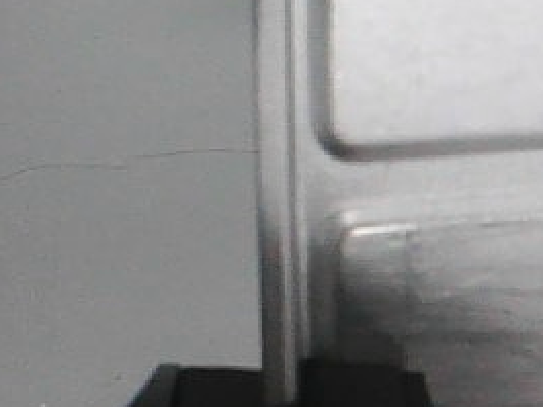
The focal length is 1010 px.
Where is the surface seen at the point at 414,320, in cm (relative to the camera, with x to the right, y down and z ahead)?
(1.7, 1.4, 12.3)

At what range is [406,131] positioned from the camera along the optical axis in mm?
119

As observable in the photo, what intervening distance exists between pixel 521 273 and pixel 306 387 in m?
0.03

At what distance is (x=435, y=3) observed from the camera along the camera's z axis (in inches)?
4.64

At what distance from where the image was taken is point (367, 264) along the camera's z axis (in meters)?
0.12

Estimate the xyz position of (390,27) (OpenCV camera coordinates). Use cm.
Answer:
(1.4, -2.0, 11.8)

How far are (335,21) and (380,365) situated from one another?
1.57 inches

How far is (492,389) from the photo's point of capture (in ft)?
0.41

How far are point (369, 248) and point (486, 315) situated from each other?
0.02 m

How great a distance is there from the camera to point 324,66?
117mm

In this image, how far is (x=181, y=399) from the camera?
0.11 metres

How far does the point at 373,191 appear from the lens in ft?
0.39

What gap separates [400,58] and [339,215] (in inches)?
0.78

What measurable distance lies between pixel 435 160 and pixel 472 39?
0.01 meters

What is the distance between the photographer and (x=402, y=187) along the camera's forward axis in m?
0.12

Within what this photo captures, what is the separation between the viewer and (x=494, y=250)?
0.12 meters

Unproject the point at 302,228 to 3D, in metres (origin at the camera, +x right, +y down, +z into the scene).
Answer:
(0.004, 0.003, 0.119)
